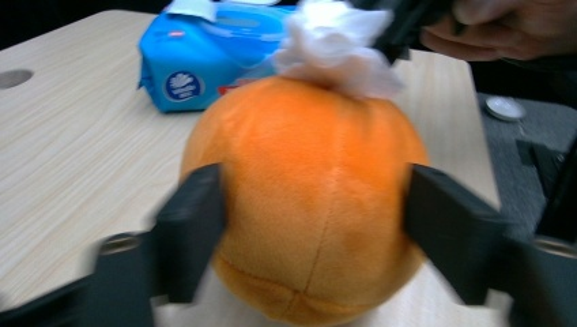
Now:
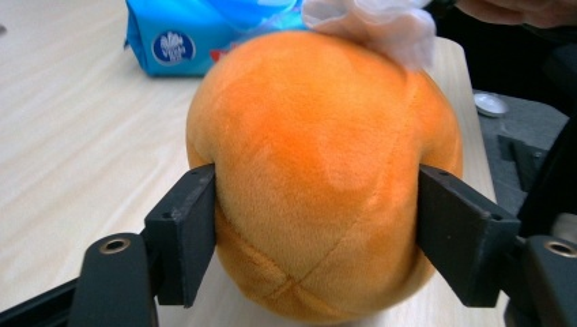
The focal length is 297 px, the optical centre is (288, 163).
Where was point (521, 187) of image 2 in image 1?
[544, 193]
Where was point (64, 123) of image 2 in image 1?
[85, 163]
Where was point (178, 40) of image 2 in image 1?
[187, 80]
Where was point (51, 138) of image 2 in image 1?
[73, 179]
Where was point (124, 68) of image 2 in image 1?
[138, 106]
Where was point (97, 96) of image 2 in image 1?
[114, 134]
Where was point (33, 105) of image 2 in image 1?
[57, 147]
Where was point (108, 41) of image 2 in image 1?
[123, 79]
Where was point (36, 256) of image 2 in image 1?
hidden
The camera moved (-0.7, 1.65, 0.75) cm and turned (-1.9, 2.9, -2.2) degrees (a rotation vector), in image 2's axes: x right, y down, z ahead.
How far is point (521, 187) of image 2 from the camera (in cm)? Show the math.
In image 1: (544, 193)
Lens distortion: small
With the camera's turn undone = (544, 193) rotated by (1.9, -2.9, 2.2) degrees = (517, 191)
Parallax in x = 517 − 521 = -4 px, too small to triangulate
Depth ≈ 111.1 cm
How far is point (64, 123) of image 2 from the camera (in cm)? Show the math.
In image 1: (85, 163)
Lens distortion: small
With the camera's turn undone = (85, 163) rotated by (1.9, -2.9, 2.2) degrees = (62, 145)
Parallax in y = 145 − 123 = 22 px
Pixels from centre = 145 − 163 = -18 px
Depth = (focal length × move down − pixels from centre × move ahead) / parallax = (297 × 1.65 − (-18) × 0.75) / 22 = (490.05 − (-13.5)) / 22 = 503.55 / 22 = 22.9 cm
